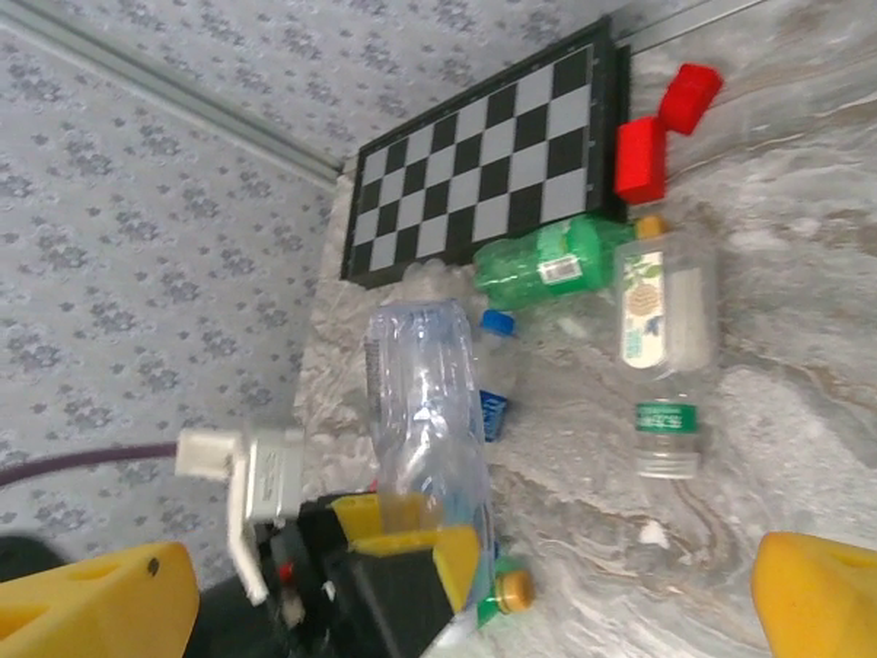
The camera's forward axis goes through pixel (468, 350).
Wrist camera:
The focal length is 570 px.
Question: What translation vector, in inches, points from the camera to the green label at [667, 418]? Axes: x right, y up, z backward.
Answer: 5.1, -1.8, -14.6

